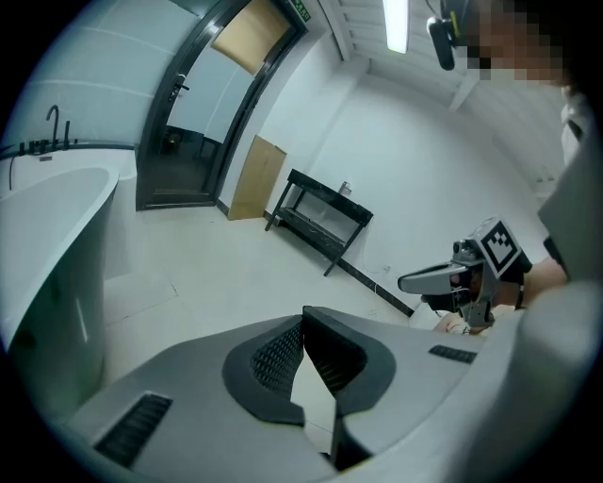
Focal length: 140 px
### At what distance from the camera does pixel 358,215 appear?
around 1.27 m

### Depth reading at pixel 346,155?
around 1.62 m

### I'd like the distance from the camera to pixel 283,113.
around 1.26 m

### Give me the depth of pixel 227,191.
around 1.53 m

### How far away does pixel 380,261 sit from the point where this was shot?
around 1.69 m

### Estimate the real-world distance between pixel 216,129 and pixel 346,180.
around 1.59 m

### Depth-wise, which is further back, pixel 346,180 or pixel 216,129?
pixel 346,180

